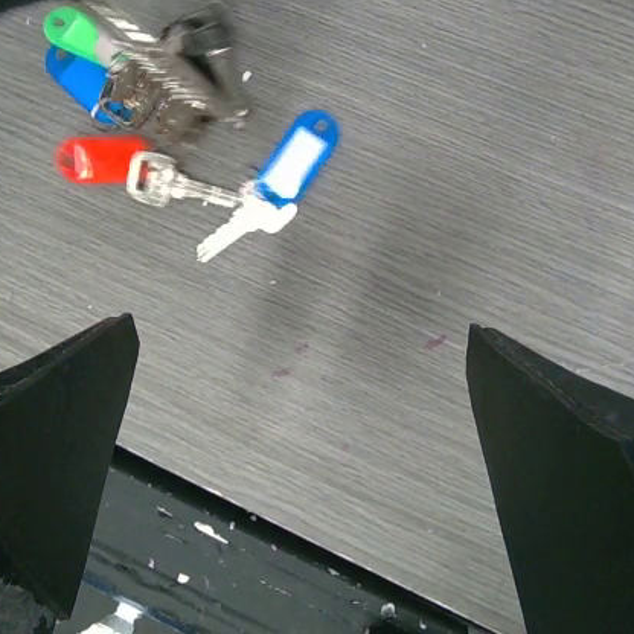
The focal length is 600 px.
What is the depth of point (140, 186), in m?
0.28
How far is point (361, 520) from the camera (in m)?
0.28
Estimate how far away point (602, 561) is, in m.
0.08
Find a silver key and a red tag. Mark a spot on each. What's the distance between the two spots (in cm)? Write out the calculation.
Silver key: pixel (156, 183), depth: about 28.1 cm
Red tag: pixel (87, 160), depth: about 26.1 cm
Difference across the image: about 2.6 cm
Depth difference = 28.1 - 26.1 = 2.0 cm
Distance = sqrt(difference across the image^2 + depth difference^2) = sqrt(2.6^2 + 2.0^2) = 3.3 cm
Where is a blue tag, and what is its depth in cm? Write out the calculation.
Pixel: (311, 139)
Opposite edges: (268, 200), (329, 114)
Size in the image = sqrt((329 - 268)^2 + (200 - 114)^2) = 105 px
Physical size: about 4.8 cm
Depth = focal length * physical size / size in the image = 600 * 4.8 / 105 = 27.4 cm
